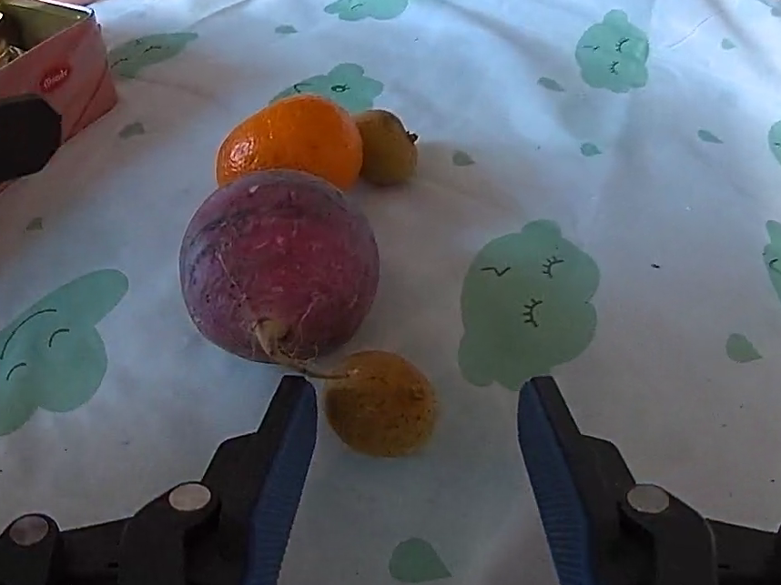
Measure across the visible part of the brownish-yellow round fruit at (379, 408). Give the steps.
Physical size ≈ 2.5 cm
Edges: (375, 456), (385, 352)
Size in pixels = √((385 - 375)² + (456 - 352)²) = 104 px
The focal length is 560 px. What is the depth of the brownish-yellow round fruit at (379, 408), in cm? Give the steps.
Depth = focal length × physical size / size in pixels = 560 × 2.5 / 104 = 13.5 cm
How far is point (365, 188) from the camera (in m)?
0.200
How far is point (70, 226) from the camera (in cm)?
17.8
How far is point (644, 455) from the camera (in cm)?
13.3
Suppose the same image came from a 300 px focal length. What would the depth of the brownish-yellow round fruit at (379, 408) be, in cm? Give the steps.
Depth = focal length × physical size / size in pixels = 300 × 2.5 / 104 = 7.2 cm
